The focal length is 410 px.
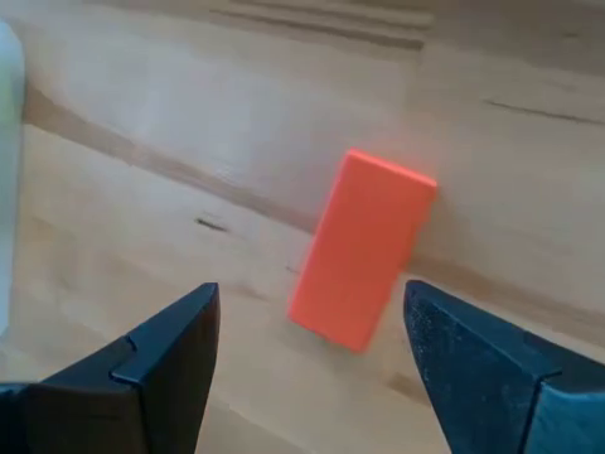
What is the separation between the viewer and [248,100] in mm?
151

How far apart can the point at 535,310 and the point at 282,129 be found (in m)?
0.103

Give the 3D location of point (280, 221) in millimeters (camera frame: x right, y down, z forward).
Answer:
(-9, -2, 156)

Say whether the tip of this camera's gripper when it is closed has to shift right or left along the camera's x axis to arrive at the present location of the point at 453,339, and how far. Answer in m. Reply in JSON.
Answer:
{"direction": "right", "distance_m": 0.026}

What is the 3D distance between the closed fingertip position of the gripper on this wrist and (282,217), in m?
0.052

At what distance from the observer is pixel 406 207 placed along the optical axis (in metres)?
0.127

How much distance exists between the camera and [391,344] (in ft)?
0.497

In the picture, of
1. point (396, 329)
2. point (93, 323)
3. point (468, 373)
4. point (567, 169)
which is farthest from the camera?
point (93, 323)

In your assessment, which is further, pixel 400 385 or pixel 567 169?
pixel 400 385

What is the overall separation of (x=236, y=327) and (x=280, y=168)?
70 millimetres

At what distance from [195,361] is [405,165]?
0.092m

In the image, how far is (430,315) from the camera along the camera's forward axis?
0.301 ft

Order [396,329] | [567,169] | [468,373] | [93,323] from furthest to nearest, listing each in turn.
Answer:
1. [93,323]
2. [396,329]
3. [567,169]
4. [468,373]

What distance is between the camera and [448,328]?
8.4cm

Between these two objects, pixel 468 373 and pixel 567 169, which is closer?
pixel 468 373

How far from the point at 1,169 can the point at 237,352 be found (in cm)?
14.4

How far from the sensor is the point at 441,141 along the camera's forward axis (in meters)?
0.134

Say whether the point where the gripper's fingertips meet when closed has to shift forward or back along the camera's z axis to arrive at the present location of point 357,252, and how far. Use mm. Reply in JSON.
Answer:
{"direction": "forward", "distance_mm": 25}

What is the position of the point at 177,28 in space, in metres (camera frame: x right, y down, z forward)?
(-0.049, -0.077, 0.155)

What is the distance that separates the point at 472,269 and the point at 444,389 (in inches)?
2.37

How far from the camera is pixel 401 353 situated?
15.1cm

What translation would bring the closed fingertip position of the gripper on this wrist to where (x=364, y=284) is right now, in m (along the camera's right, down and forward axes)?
(0.017, 0.000, 0.026)

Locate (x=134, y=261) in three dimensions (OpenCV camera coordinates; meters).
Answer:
(-0.077, 0.016, 0.183)

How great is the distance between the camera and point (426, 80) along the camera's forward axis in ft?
0.431

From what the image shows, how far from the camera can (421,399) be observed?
0.497ft

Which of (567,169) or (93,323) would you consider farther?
(93,323)

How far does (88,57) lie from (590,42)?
18.1 cm
